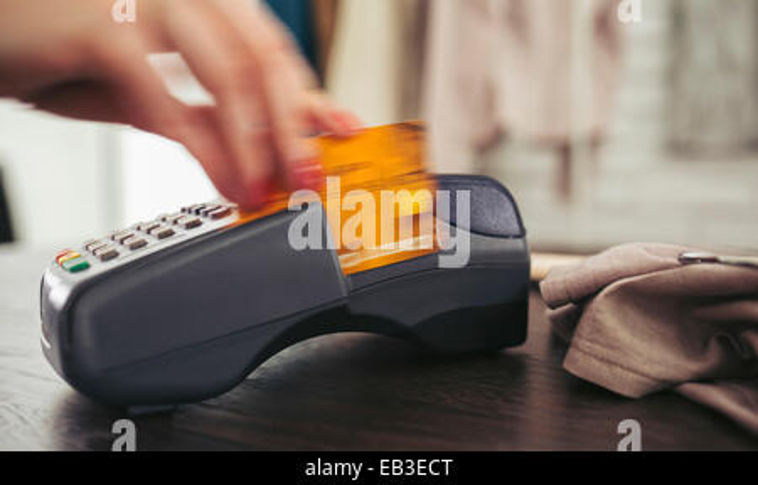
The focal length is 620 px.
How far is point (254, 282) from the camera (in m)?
0.274
